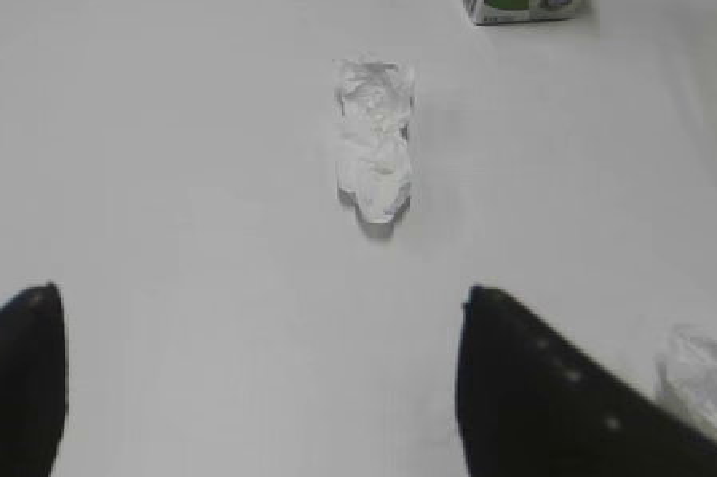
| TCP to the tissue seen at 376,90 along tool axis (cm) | 30 |
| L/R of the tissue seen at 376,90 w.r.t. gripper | right |
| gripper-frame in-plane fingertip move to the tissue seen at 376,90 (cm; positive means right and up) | 7, -5 |
